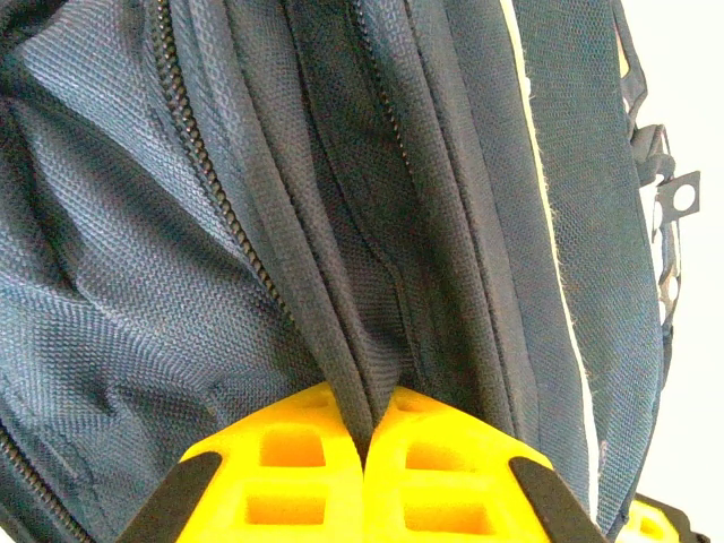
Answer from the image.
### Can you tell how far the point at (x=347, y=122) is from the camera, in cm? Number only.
8.1

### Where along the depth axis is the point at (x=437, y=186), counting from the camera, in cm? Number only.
7.9

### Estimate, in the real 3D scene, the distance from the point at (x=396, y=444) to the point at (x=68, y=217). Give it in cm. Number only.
6.8

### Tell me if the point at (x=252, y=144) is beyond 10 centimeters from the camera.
no

